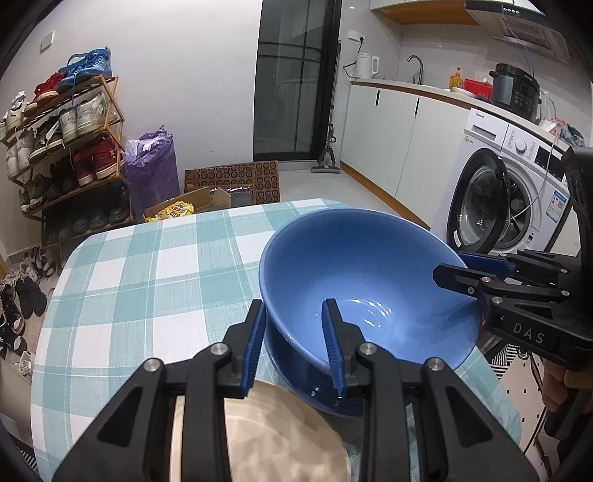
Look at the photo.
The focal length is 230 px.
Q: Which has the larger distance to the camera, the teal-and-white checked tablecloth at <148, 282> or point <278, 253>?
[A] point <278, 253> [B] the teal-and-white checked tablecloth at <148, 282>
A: [B]
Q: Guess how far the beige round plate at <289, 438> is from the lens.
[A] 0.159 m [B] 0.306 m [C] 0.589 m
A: [A]
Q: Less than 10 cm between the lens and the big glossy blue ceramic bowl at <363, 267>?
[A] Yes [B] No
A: [B]
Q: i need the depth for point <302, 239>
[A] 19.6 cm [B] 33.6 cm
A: [A]
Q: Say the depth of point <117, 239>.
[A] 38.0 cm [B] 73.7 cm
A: [A]
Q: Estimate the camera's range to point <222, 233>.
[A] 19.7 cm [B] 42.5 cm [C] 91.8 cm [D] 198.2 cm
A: [B]
